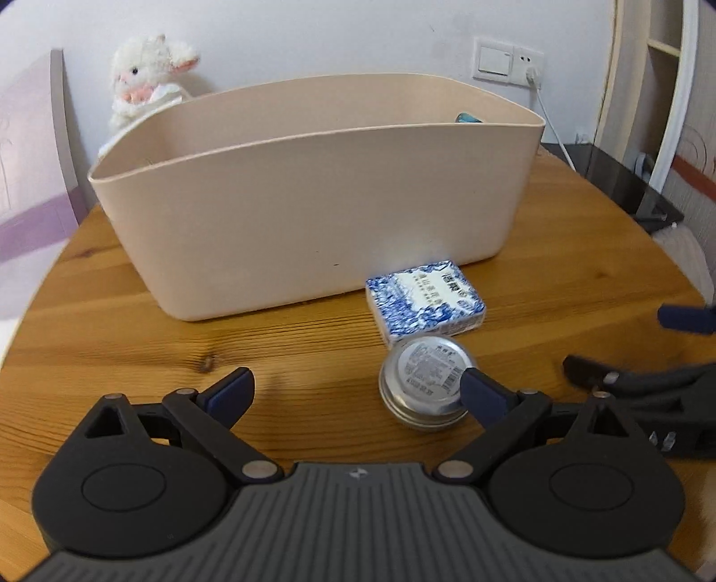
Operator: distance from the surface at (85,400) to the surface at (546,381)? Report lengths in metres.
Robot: My estimate is 0.301 m.
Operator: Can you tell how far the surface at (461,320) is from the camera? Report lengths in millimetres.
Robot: Approximately 192 mm.
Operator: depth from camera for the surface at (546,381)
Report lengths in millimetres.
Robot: The depth is 176 mm.
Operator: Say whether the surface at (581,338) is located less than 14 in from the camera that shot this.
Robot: Yes
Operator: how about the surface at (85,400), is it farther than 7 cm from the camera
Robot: Yes
